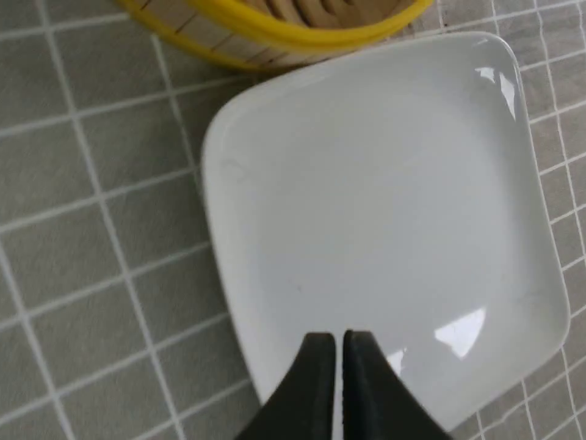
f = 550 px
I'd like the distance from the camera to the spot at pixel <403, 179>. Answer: 0.349 meters.
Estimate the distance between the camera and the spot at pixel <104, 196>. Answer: 0.273 meters.
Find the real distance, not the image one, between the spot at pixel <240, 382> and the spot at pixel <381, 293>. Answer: 0.102 meters.
